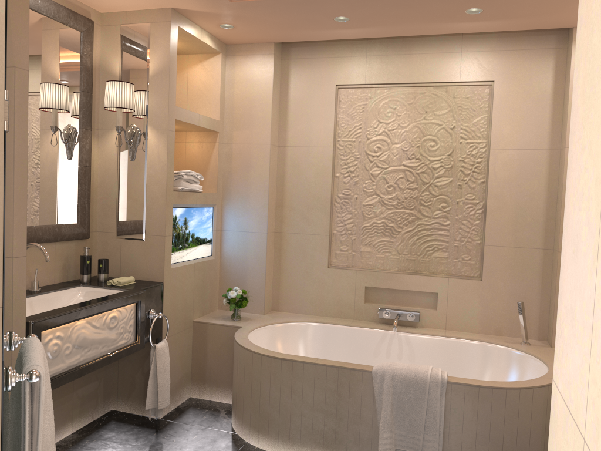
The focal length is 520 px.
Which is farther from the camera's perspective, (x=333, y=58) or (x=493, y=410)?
(x=333, y=58)

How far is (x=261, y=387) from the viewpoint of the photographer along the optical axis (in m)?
2.88

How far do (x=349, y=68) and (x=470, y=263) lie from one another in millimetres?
1604

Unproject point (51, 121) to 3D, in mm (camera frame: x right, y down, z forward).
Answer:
(-1371, -571, 2871)

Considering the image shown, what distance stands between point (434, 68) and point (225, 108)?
1506 millimetres

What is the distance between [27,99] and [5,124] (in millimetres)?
841

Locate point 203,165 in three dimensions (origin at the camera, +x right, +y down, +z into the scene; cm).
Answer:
(-71, -44, 382)

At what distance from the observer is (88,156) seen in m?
3.13

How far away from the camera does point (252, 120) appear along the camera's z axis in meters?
3.77

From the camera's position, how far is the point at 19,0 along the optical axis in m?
1.72

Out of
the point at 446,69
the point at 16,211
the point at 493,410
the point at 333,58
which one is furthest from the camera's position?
the point at 333,58

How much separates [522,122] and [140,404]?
119 inches

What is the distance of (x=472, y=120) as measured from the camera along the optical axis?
350 centimetres

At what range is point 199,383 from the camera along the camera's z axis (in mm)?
3560

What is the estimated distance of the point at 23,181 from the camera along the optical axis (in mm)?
1777

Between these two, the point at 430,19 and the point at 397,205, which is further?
the point at 397,205

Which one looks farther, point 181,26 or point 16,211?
point 181,26

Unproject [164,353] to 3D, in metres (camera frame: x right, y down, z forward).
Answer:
(-0.80, 0.75, 3.04)

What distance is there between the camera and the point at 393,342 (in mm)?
3504

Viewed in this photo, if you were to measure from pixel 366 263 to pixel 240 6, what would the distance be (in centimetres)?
190

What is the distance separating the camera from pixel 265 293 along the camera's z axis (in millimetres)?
3813

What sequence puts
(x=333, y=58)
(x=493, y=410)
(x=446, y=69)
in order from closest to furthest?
(x=493, y=410), (x=446, y=69), (x=333, y=58)

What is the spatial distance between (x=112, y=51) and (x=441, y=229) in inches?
95.6
